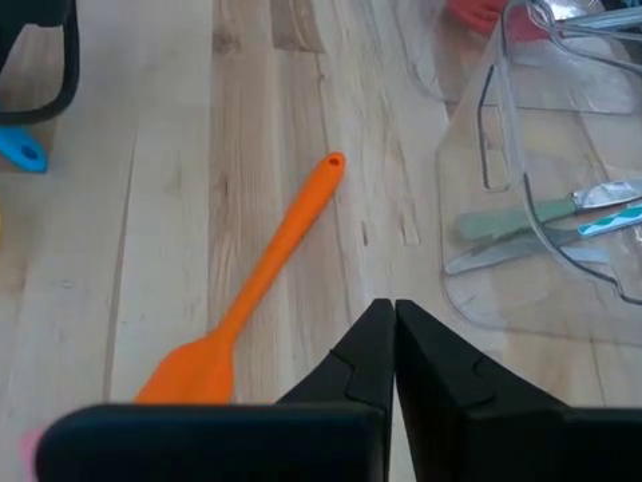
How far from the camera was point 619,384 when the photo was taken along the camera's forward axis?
25.6 cm

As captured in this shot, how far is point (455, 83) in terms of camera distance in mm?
346

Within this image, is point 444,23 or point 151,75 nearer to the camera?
point 151,75

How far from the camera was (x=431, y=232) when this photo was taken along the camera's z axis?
0.281 m

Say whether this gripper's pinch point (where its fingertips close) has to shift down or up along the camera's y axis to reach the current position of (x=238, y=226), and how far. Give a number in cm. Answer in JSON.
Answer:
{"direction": "up", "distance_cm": 2.7}

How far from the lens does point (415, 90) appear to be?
0.335m

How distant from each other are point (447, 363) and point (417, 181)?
0.241 metres

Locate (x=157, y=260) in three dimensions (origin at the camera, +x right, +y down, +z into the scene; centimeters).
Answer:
(-8.8, 1.1, 24.2)

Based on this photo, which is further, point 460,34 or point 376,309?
point 460,34

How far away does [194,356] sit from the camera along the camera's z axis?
0.220 m

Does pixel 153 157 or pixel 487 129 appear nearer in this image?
pixel 487 129

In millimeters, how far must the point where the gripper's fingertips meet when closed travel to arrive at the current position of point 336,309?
141

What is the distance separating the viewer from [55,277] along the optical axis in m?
0.230

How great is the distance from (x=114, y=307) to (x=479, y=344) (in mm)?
203

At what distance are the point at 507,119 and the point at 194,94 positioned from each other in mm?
203

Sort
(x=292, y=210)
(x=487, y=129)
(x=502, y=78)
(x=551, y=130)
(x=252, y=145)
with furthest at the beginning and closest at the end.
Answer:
(x=551, y=130) > (x=252, y=145) > (x=292, y=210) > (x=487, y=129) > (x=502, y=78)

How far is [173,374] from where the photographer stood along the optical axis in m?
0.216

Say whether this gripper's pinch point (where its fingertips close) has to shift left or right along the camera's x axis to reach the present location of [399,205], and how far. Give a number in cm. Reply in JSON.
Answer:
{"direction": "right", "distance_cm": 3.4}

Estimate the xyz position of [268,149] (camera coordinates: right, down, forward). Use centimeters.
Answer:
(-3.4, -6.0, 28.7)

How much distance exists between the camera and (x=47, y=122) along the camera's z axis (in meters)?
0.268

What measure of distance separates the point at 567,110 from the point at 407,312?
13.92 inches

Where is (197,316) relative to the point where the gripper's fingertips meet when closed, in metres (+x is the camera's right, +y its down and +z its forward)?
(-0.083, 0.021, 0.125)

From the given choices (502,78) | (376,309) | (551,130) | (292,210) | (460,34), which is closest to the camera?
(376,309)

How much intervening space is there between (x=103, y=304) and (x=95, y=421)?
0.214m

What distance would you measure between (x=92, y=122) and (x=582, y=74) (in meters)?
0.405

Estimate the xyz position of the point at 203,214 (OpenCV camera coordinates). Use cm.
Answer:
(-6.8, -1.5, 25.9)

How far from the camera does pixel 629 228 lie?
0.311 m
